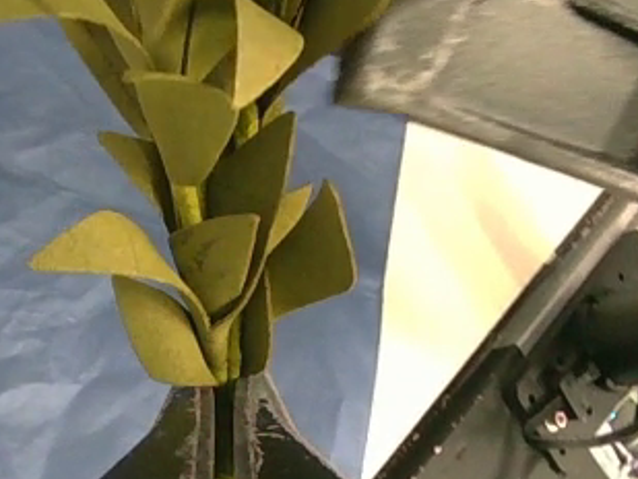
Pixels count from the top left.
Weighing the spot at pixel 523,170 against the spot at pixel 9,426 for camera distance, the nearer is the spot at pixel 9,426.
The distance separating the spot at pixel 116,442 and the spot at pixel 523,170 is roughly 34.8 cm.
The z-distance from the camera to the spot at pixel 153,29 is 11.2 cm.
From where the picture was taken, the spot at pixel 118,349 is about 35.0 cm away.
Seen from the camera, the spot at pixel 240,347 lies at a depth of 13.3 cm.
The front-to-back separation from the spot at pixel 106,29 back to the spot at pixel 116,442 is 21.9 cm.
